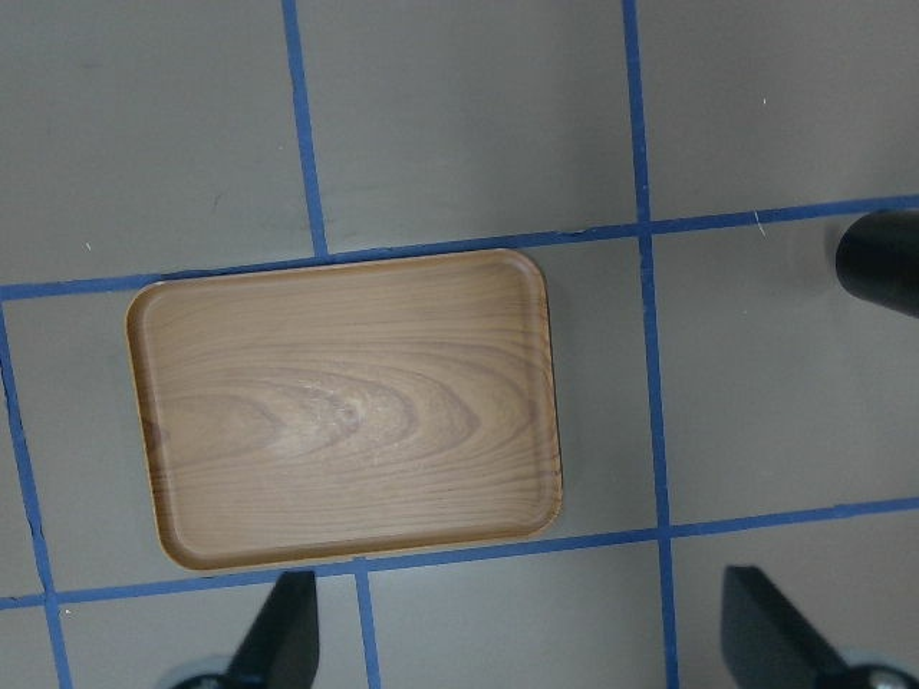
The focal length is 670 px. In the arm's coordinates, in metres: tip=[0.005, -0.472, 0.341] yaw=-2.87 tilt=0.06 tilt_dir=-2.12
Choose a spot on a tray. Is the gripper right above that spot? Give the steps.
Tray: pixel (359, 408)
Where the gripper would land: (464, 387)
Offset right in the image ≈ -0.081 m
Offset up in the image ≈ -0.014 m
Image right, in the arm's axes = (cos(yaw), sin(yaw)) = (cos(-2.87), sin(-2.87)) = (-0.963, -0.268)
Image up, in the arm's axes = (-sin(yaw), cos(yaw)) = (0.268, -0.963)
Move = offset right × image right + offset up × image up = -0.081 × (-0.963, -0.268) + (-0.014) × (0.268, -0.963) = (0.074, 0.035) m
Target = tip + move = (0.005, -0.472) + (0.074, 0.035) = (0.079, -0.437) m
Distance to move = √(0.074² + 0.035²) = 0.082 m
Lined up (within 0.02 m)? 0.082 ≥ 0.02, so no
